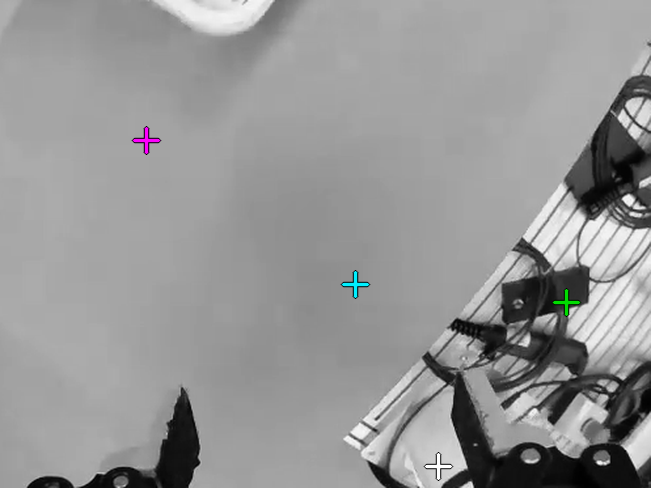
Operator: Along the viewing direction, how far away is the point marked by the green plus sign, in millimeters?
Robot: I'd estimate 656 mm.
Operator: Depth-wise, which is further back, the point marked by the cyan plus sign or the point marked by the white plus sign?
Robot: My answer is the point marked by the white plus sign.
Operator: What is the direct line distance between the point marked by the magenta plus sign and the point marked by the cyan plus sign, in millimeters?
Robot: The distance is about 260 mm.
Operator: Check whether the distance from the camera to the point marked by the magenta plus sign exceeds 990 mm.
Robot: no
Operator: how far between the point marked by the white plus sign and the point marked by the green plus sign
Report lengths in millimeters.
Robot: They're about 308 mm apart.
